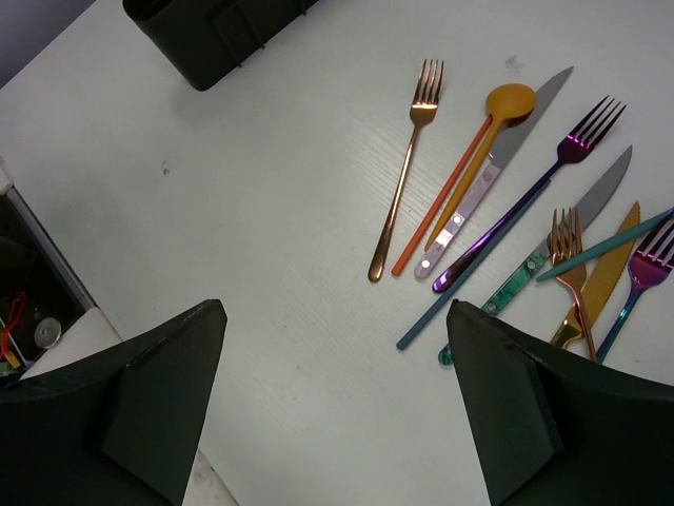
Operator: Which is the farther of the teal handle at 534,263 and the black container at 206,37 from the gripper's fingertips?
Robot: black container
Operator: Direction in the image for moving the gold knife at 605,276 to the black container at 206,37? Answer up or down.
Robot: up
Operator: Across the image, toward the gold knife at 605,276, which way does the black container at 206,37 need to go? Left or right?
Robot: right
